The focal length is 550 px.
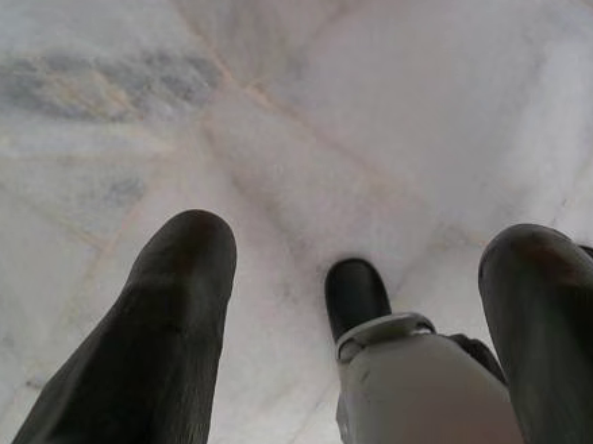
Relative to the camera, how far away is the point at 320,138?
621 mm

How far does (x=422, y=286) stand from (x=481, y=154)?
0.166 m

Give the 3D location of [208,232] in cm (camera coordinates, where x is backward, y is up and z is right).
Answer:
(-9.8, -0.2, -1.6)

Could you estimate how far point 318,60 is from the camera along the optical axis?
618 millimetres

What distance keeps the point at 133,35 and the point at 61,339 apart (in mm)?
363

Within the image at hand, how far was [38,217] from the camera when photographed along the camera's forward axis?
25.35 inches

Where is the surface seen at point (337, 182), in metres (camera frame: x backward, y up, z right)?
(-0.623, 0.045, 0.047)

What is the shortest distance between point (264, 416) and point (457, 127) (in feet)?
1.326

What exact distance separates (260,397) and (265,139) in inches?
11.84

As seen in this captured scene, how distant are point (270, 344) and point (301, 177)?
198 mm

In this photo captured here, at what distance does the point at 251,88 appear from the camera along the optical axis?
622 millimetres

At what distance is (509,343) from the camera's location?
91mm

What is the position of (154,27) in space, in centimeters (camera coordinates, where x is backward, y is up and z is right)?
(-62.5, 22.1, -16.1)

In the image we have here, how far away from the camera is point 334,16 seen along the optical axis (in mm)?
615

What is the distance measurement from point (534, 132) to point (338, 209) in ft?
0.791

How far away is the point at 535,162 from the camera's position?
0.612 metres

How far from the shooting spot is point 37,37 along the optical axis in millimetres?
634

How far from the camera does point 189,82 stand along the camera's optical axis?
2.051 feet
